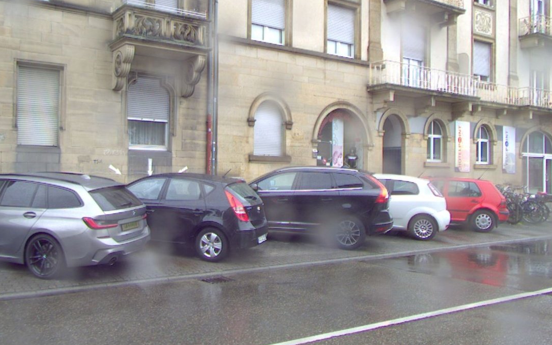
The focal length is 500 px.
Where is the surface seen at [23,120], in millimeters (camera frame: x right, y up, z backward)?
(-6657, 1312, -12463)

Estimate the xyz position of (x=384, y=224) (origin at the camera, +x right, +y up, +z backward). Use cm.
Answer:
(221, -105, -1105)

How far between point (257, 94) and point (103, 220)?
10585 mm

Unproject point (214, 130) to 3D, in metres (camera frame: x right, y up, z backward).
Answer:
(-1.98, 1.30, -16.06)

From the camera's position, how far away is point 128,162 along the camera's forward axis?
14158 millimetres

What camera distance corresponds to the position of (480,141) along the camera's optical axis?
26.5 meters

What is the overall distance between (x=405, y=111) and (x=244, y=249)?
14374 millimetres

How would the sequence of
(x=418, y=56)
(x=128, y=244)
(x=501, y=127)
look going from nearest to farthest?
(x=128, y=244) < (x=418, y=56) < (x=501, y=127)

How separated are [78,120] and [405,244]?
8.81m

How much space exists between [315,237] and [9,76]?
8.56 meters

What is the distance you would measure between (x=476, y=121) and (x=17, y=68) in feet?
68.2

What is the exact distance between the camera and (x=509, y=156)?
27178mm

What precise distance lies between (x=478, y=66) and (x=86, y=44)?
19.5m

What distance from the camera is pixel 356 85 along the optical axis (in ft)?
66.3

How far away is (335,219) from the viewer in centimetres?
1108

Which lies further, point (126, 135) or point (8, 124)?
point (126, 135)

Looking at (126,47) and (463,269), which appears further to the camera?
(463,269)

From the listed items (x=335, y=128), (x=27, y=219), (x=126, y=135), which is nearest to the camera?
(x=27, y=219)

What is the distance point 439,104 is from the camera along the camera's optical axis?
2351 centimetres

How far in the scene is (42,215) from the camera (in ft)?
22.8

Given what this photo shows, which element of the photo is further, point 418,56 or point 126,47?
point 418,56

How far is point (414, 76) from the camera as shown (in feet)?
68.7

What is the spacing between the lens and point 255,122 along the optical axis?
17345mm
